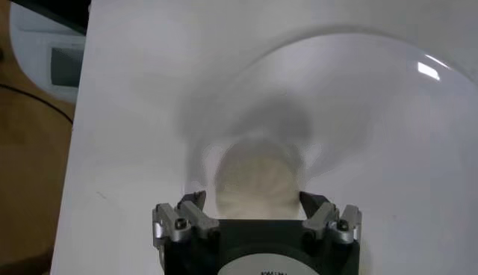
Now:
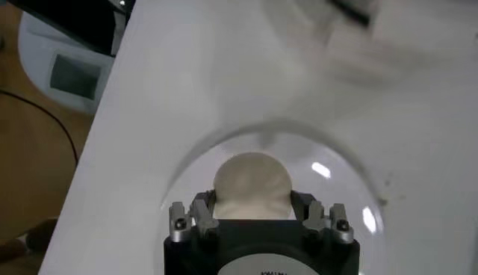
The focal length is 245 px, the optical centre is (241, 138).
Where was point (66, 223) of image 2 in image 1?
[72, 208]
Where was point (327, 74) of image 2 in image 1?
out of view
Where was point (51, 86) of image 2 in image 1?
[53, 82]
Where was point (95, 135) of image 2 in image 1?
[88, 91]
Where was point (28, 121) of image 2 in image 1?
[41, 128]
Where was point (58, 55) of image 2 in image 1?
[53, 48]
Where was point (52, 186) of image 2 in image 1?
hidden
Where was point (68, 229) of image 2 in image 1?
[75, 216]
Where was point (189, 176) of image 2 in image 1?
[217, 120]
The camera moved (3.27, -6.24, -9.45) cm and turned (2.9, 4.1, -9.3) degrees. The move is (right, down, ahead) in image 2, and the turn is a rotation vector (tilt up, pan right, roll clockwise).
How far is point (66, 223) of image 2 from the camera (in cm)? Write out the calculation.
Same point in image 1: (72, 208)
Lens distortion: small
Without the rotation = (72, 208) rotated by (-2.9, -4.1, 9.3) degrees = (31, 194)
Disparity in x = 31 - 66 = -35 px
Pixels from centre = 31 - 241 = -210 px
Depth = (focal length · move right - pixels from centre · move ahead) / disparity = (245 · 3.27 - (-210) · (-9.45)) / (-35) = (801.15 - 1984.5) / (-35) = -1183.35 / (-35) = 33.8 cm
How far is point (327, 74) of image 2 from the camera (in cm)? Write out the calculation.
Same point in image 1: out of view, so can't triangulate
Depth by eye ≈ 37.7 cm
